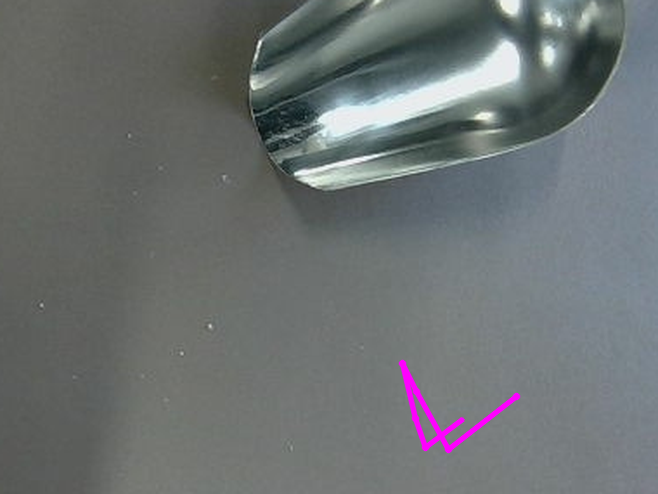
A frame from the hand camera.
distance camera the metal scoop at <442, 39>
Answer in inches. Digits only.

12.7

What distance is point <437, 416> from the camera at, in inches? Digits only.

13.6

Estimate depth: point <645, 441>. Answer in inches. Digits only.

14.1

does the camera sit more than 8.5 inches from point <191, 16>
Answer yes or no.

Yes

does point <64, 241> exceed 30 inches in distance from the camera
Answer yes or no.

No

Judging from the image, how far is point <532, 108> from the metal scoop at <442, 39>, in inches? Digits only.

1.8

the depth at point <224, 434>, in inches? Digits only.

13.0

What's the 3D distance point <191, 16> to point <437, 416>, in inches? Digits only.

7.8

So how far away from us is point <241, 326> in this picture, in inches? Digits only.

13.1

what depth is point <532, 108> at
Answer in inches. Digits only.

12.7

